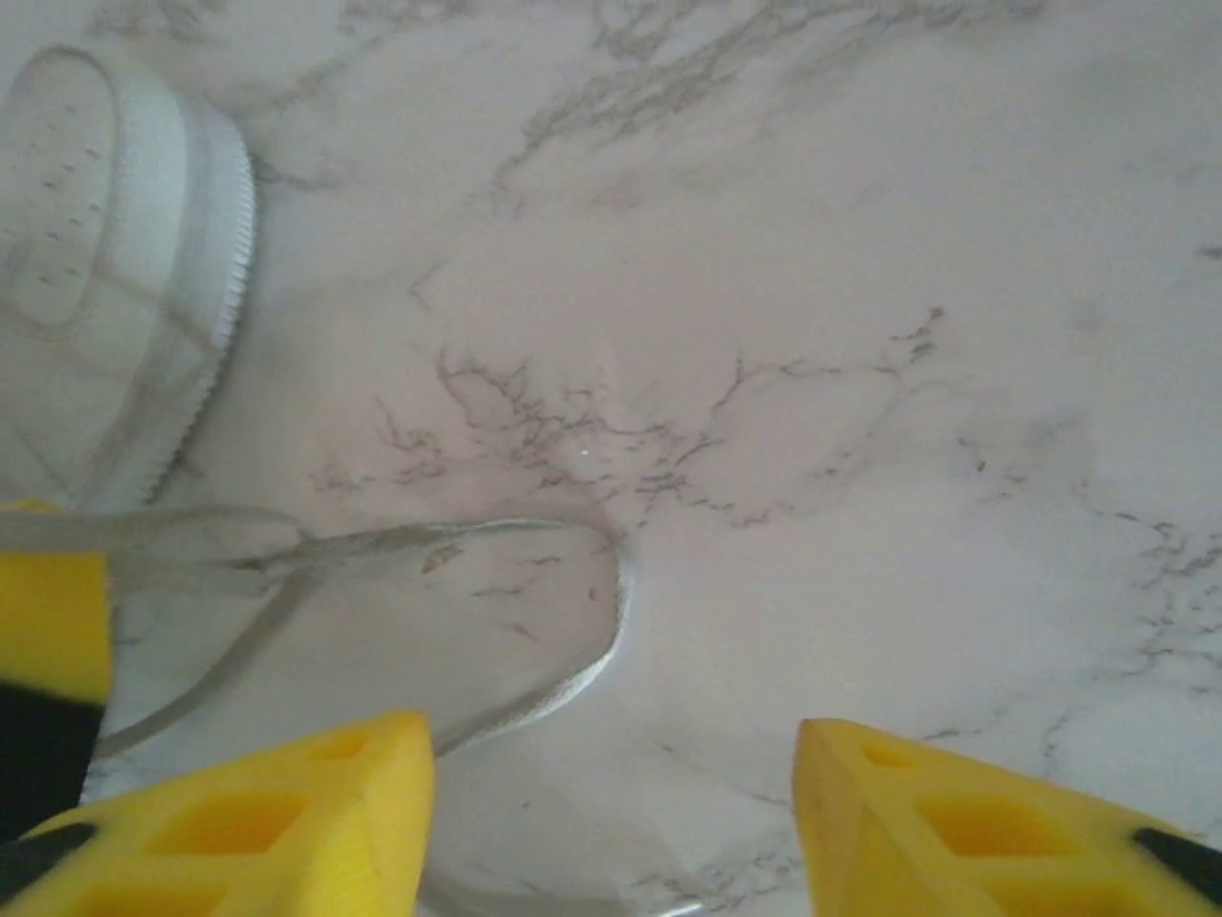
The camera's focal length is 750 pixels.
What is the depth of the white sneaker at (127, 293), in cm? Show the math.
Real size ≈ 13.9 cm
Edges: (127, 58), (127, 507)
Size in the image = 507 - 58 = 449 px
Distance = focal length · real size / size in the image = 750 · 13.9 / 449 = 23.2 cm
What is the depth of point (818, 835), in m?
0.087
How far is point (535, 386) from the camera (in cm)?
22.7
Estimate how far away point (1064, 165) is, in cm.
19.9
